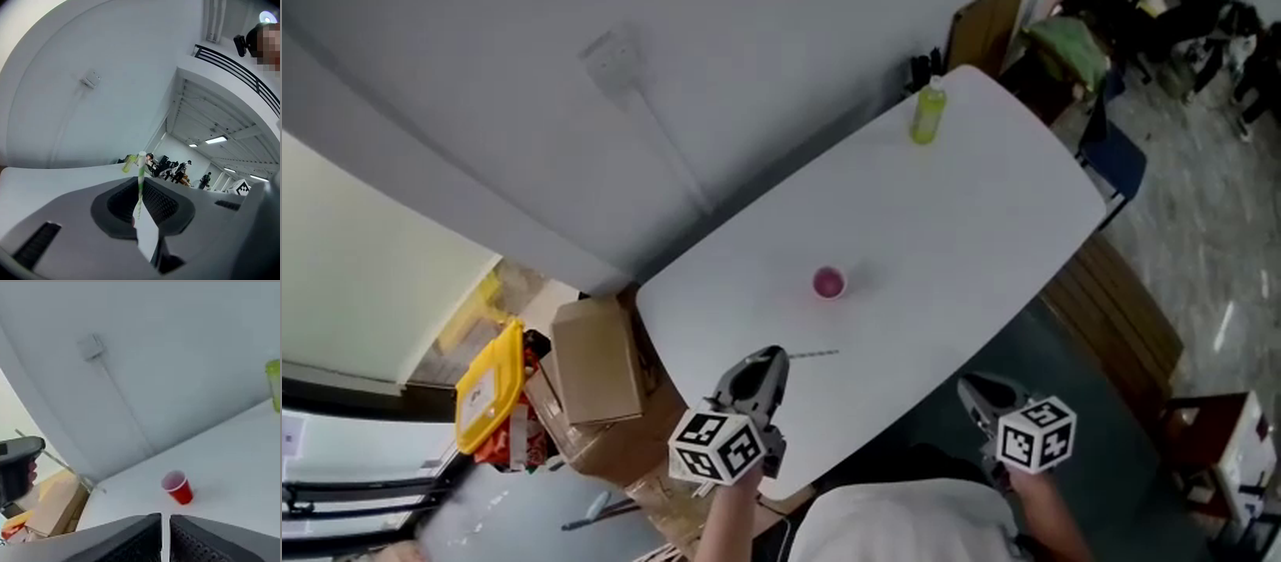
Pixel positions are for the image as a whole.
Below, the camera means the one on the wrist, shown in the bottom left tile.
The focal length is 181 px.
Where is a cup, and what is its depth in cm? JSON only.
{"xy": [177, 489], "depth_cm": 41.5}
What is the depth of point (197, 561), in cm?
7.3
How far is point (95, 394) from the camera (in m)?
0.694
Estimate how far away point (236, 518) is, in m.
0.354
